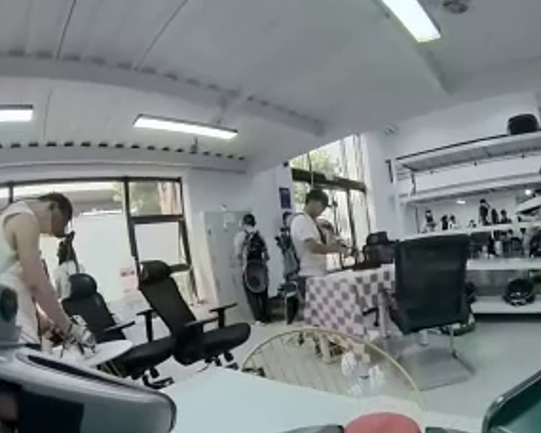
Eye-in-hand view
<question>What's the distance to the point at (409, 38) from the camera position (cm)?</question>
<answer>It's roughly 235.3 centimeters from the lens.</answer>
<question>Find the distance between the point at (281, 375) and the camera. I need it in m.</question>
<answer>Estimated at 2.290 meters.</answer>
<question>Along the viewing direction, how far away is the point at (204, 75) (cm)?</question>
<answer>Roughly 322.1 centimeters from the viewpoint.</answer>
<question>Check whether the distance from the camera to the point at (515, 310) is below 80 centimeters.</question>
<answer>No.</answer>
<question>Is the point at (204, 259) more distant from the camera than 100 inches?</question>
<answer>Yes.</answer>
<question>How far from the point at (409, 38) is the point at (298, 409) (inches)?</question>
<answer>They're about 118.3 inches apart.</answer>
